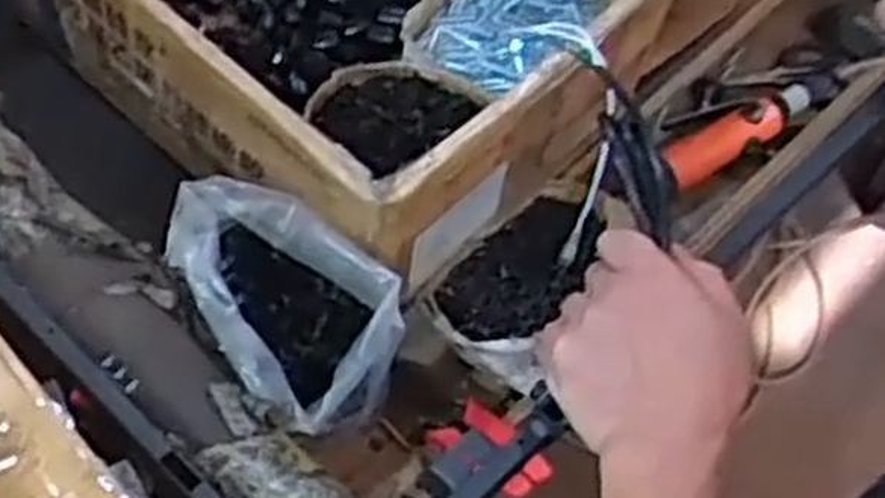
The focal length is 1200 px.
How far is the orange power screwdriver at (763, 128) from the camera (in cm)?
105.8
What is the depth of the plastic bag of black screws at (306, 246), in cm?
84.3
